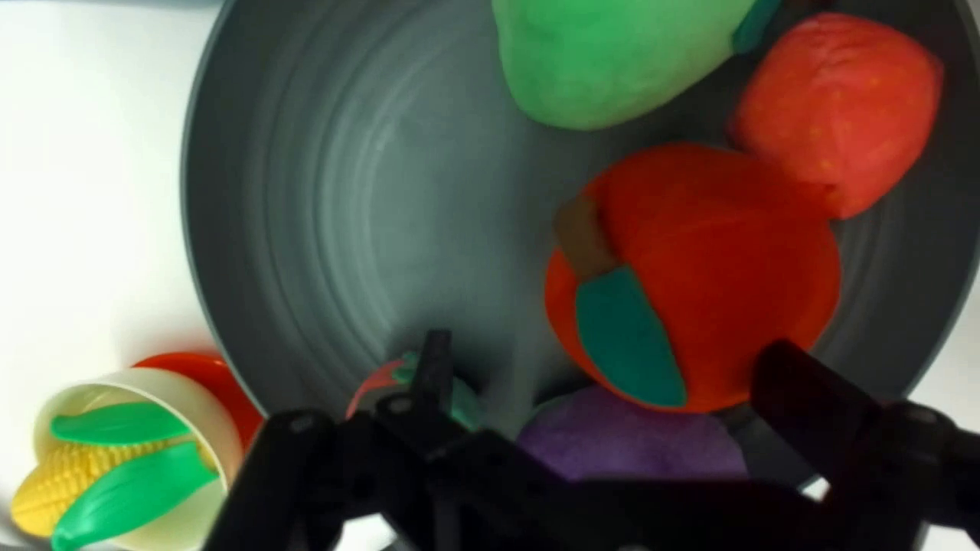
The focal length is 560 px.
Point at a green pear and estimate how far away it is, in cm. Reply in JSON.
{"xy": [605, 53], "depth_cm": 13.3}
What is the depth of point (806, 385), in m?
0.13
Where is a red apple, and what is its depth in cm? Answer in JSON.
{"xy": [728, 244], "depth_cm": 13.5}
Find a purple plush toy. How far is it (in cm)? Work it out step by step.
Pixel: (636, 444)
Edge pixels: (520, 433), (727, 432)
Apparent size = √((727 - 520)² + (433 - 432)²) = 207 px
Actual size ≈ 7.2 cm
Distance from the camera = focal length · actual size / apparent size = 560 · 7.2 / 207 = 19.5 cm
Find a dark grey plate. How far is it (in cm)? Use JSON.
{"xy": [429, 215], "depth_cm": 21.0}
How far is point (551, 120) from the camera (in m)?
0.16
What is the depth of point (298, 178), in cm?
20.3
